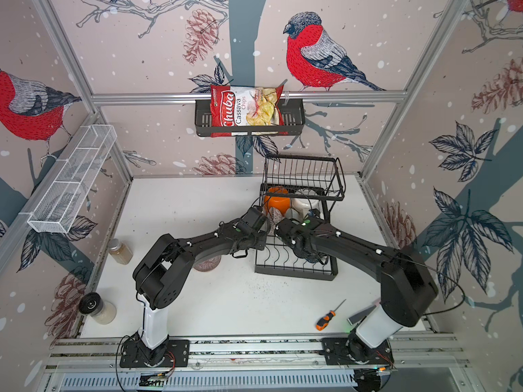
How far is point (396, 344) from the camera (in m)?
0.765
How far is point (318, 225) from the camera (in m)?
0.628
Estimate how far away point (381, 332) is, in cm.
57.0
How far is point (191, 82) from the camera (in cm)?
92.9
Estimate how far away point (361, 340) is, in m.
0.638
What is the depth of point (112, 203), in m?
1.143
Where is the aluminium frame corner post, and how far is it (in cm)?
(44, 8), 71.4 cm
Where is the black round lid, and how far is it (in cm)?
(91, 298), 74.2 cm
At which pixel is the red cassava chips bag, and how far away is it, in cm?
(230, 105), 88.2 cm
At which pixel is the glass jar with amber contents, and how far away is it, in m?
(119, 251), 0.882 m
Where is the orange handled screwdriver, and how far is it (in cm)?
(323, 323), 79.0 cm
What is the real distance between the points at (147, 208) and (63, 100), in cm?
51.0
